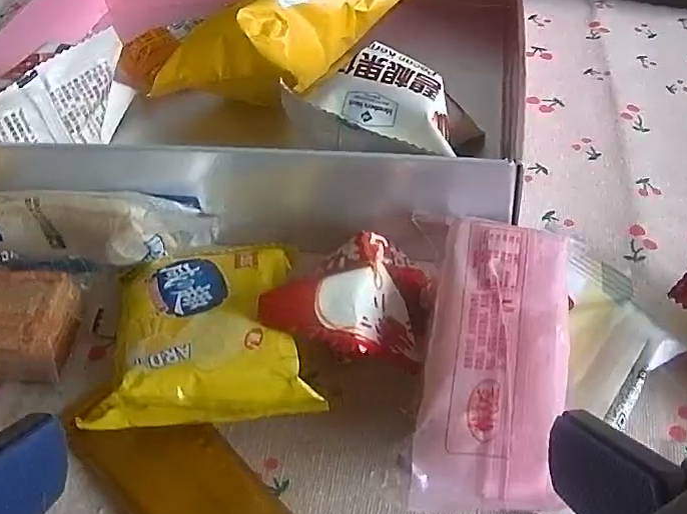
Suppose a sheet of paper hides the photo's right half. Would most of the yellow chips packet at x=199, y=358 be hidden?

no

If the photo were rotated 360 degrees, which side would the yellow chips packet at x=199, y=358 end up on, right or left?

left

